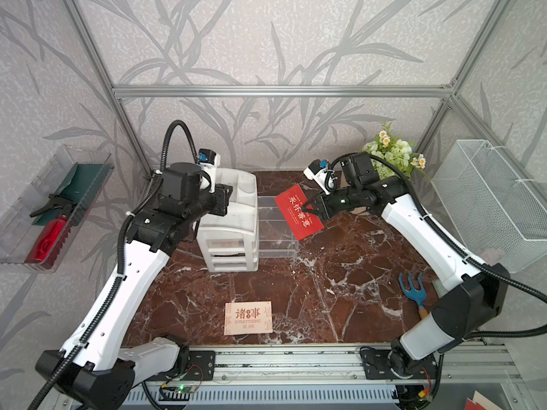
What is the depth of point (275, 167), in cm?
127.2
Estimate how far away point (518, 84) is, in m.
0.743
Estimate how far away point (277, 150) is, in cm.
119.7
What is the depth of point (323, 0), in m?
0.775
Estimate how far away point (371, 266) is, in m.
0.941
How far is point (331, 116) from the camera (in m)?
1.071
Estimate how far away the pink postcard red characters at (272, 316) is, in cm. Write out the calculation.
Opposite edges: (271, 301), (272, 332)
Physical size ≈ 8.9 cm
Apparent size = √((272 - 271)² + (332 - 301)²) = 31 px
Focal length ≈ 270 px
Depth = focal length · physical size / apparent size = 270 · 8.9 / 31 = 77.5 cm
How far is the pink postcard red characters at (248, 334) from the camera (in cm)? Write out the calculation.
Opposite edges: (223, 335), (272, 332)
Physical size ≈ 14.2 cm
Apparent size = √((272 - 223)² + (335 - 332)²) = 49 px
Depth = focal length · physical size / apparent size = 270 · 14.2 / 49 = 78.2 cm
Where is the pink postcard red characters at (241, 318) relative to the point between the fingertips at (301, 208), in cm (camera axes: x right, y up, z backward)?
-17.6, -33.9, -6.3
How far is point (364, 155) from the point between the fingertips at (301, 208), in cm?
23.5
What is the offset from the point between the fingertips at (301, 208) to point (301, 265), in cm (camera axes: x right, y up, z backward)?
2.2, -20.9, -17.7
